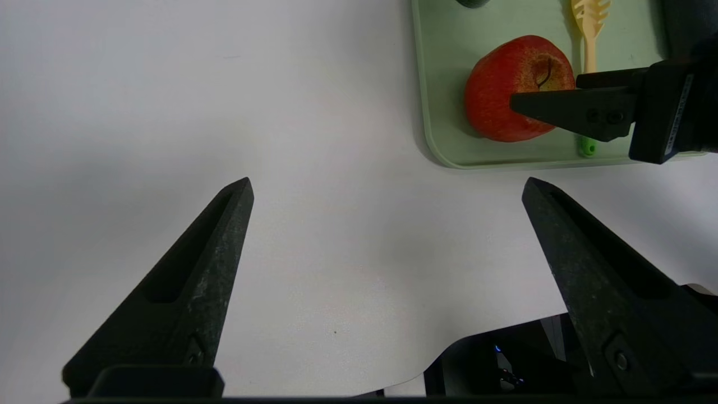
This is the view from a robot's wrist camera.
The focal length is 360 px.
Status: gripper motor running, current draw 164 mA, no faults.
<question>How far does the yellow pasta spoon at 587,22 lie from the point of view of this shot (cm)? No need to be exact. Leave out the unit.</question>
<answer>36</answer>
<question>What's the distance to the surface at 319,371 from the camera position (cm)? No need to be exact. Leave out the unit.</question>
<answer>27</answer>
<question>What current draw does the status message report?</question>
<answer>164 mA</answer>
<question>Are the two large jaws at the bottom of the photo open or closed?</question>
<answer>Open, with a wide gap</answer>
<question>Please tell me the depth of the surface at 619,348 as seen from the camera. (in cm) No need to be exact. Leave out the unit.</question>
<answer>8</answer>
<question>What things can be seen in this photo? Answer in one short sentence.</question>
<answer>A tray holding an apple and a slotted utensil sits on a white table, with black gripper parts around it.</answer>
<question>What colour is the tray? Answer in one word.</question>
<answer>Green</answer>
